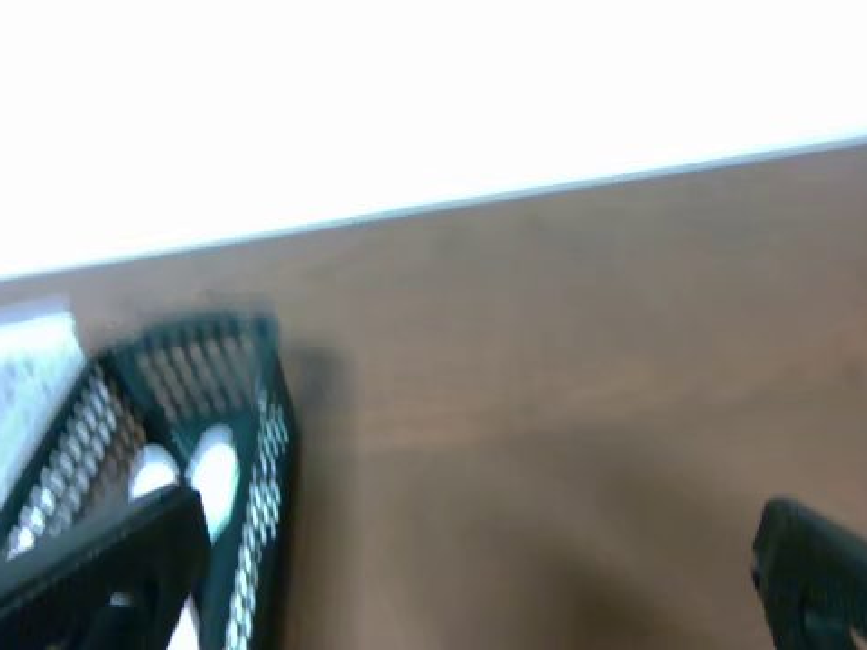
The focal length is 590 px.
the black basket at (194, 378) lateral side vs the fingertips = Left
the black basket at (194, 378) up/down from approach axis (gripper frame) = 5 in down
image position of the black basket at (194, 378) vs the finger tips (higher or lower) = Higher
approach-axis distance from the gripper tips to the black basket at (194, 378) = 11 in
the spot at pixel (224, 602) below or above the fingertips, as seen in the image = Below
